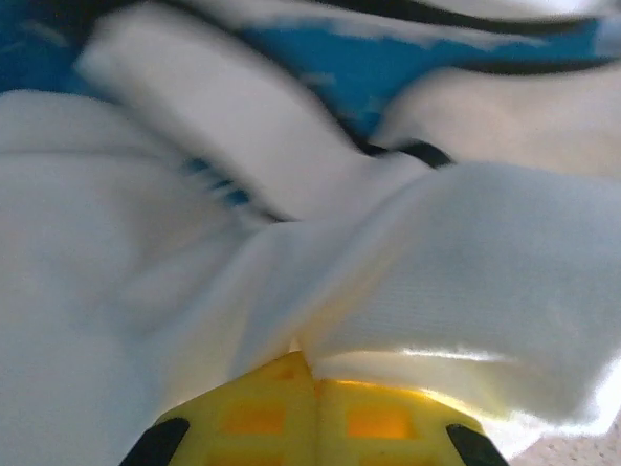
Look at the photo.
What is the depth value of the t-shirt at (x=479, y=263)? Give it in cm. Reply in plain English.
That's 9.5 cm.
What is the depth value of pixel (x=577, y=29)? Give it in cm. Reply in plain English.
That's 18.1 cm.
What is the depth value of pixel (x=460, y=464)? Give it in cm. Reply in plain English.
That's 5.4 cm.
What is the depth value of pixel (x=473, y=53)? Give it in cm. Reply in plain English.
That's 17.7 cm.
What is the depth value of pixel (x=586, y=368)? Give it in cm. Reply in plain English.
That's 9.0 cm.
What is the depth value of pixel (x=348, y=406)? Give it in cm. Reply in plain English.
That's 7.0 cm.
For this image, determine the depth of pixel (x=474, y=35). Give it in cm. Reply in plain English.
Depth: 17.6 cm.
